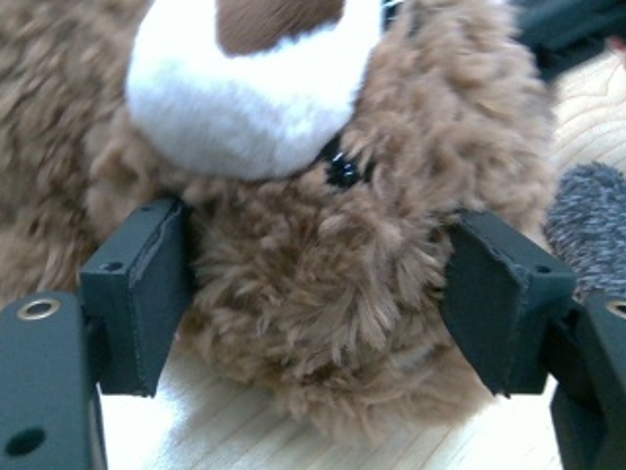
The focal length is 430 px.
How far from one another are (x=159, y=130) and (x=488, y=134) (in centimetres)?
7.0

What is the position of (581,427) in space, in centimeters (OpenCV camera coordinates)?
(4.1, 2.9, 6.7)

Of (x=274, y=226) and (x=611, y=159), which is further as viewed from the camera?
(x=611, y=159)

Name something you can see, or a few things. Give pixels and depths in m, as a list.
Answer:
- grey cloth [621,214]: 0.190 m

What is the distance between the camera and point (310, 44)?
0.096 metres

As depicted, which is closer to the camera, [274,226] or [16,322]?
[16,322]

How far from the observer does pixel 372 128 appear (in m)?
0.090

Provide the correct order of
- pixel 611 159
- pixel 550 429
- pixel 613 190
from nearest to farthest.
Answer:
pixel 550 429 < pixel 613 190 < pixel 611 159

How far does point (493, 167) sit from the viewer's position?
0.302ft

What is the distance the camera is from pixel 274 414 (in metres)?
0.136

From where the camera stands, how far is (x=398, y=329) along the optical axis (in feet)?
0.315

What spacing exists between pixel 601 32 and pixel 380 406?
15.3 cm

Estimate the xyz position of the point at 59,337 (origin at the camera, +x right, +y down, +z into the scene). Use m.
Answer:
(-0.037, 0.015, 0.060)

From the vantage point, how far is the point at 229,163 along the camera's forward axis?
91 millimetres

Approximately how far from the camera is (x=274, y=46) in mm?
88

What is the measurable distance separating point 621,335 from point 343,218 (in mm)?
49

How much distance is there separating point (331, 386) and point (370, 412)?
0.48 inches

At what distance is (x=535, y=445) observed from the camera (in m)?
0.146
